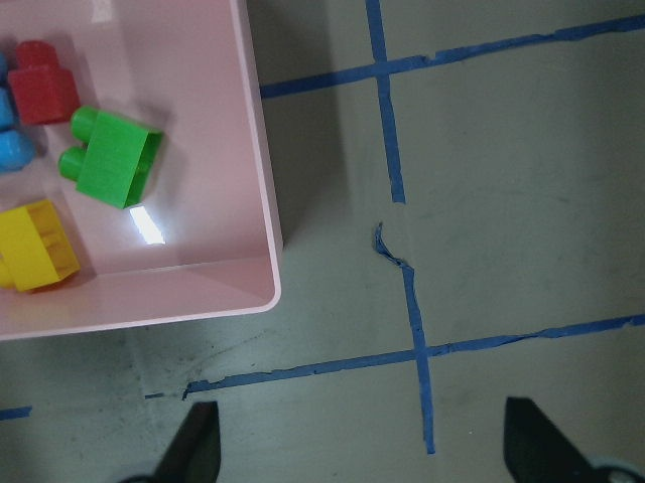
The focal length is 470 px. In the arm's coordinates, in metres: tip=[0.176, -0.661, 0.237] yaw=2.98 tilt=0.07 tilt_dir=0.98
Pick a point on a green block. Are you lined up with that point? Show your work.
Green block: pixel (116, 159)
Spot straight below the gripper: (348, 267)
Offset right in the image ≈ -0.170 m
Offset up in the image ≈ 0.092 m
Image right, in the arm's axes = (cos(yaw), sin(yaw)) = (cos(2.98), sin(2.98)) = (-0.987, 0.161)
Image up, in the arm's axes = (-sin(yaw), cos(yaw)) = (-0.161, -0.987)
Move = offset right · image right + offset up · image up = -0.170 · (-0.987, 0.161) + 0.092 · (-0.161, -0.987) = (0.153, -0.118) m
New position = tip + move = (0.176, -0.661) + (0.153, -0.118) = (0.329, -0.779) m
Length of the move = √(0.153² + (-0.118)²) = 0.193 m
Lined up (within 0.02 m)? 0.193 ≥ 0.02, so no
